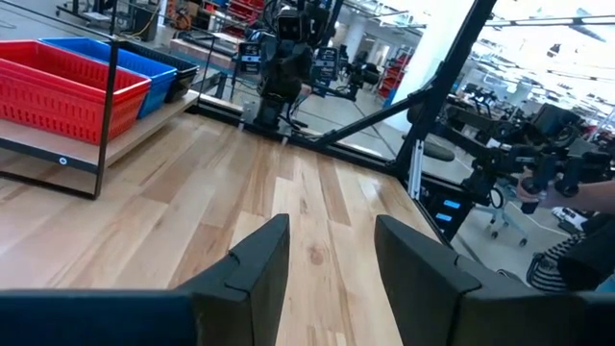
the move, not forward, that aims the claw at the red basket seen at x=52, y=80? No need to be exact. Write numbers in words.
Left twenty-eight centimetres, then up four centimetres

how much further does the gripper need to advance to be level with the red basket seen at x=52, y=80
No need to be exact. Write numbers in words.
Twenty-four centimetres

